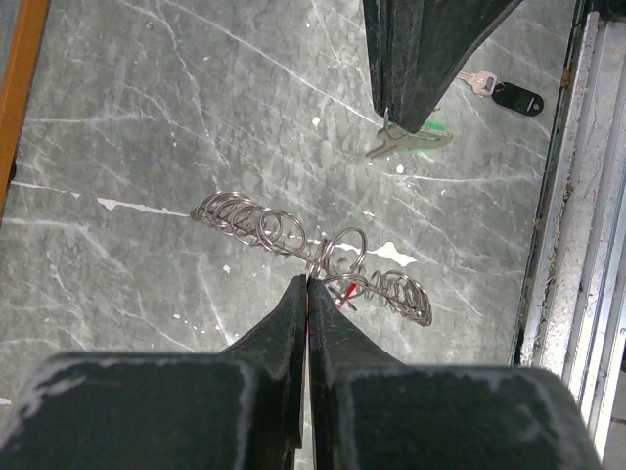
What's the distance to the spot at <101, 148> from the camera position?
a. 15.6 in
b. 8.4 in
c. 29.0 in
a. 15.6 in

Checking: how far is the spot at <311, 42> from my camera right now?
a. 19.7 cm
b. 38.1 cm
b. 38.1 cm

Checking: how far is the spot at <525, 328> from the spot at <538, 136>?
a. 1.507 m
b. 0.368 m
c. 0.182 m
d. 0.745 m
c. 0.182 m

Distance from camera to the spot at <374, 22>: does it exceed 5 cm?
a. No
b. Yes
b. Yes

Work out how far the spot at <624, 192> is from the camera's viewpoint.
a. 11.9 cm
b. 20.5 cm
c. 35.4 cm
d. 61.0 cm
c. 35.4 cm

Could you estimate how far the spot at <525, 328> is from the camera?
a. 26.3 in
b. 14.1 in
b. 14.1 in

